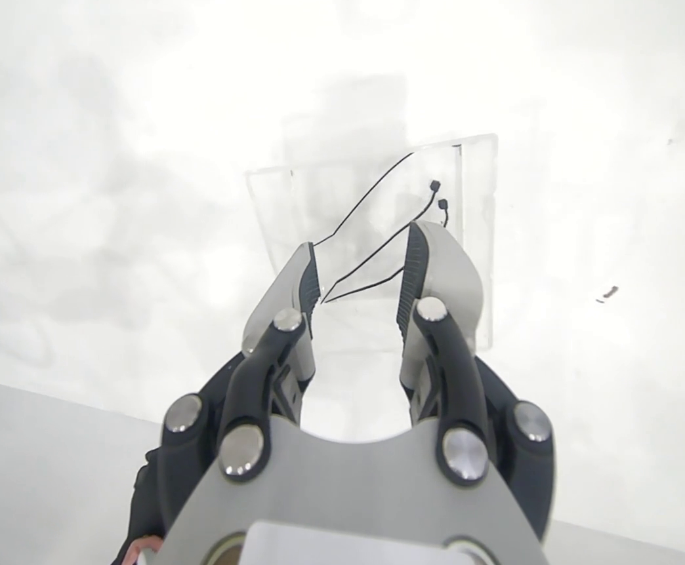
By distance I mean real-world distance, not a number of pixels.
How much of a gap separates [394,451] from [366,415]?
0.597 ft

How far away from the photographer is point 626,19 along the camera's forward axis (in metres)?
0.095

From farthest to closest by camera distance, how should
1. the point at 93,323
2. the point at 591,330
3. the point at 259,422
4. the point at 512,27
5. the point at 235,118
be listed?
the point at 93,323
the point at 591,330
the point at 235,118
the point at 512,27
the point at 259,422

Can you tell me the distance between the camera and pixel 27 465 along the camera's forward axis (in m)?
1.828

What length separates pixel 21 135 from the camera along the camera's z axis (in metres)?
0.162

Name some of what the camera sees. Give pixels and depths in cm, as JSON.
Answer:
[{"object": "white counter", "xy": [106, 115], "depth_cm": 14.8}]

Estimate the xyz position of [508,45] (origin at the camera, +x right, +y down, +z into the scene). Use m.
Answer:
(0.069, -0.098, 0.105)

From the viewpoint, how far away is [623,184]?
125mm

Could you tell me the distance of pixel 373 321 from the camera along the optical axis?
188mm

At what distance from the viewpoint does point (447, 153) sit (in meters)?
0.130

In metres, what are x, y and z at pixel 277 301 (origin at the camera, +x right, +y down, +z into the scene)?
(-0.021, 0.005, 0.099)

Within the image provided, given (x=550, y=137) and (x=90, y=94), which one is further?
(x=90, y=94)

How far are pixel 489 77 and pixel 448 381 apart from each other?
12.5 centimetres

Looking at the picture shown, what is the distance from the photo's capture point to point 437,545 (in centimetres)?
5.4

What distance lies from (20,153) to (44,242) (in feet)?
0.185

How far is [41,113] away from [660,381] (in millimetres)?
385

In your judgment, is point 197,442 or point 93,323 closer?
point 197,442

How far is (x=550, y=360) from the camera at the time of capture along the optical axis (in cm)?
18.1
